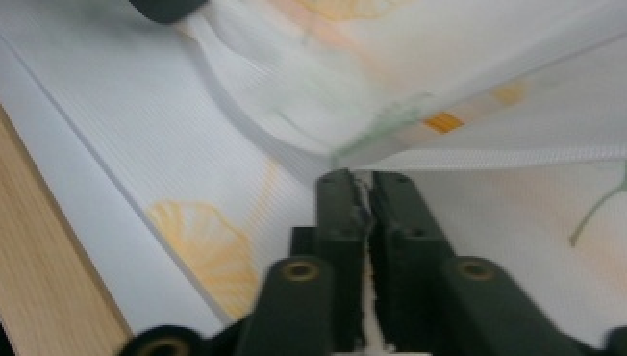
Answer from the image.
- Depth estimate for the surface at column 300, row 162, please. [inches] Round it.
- 5 in.
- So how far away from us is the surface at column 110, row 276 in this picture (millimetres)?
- 126 mm.
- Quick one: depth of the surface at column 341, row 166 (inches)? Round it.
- 5 in.
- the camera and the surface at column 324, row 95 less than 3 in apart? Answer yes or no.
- No.
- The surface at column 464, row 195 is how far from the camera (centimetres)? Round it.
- 12 cm.
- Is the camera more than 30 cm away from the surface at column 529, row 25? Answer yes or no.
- No.
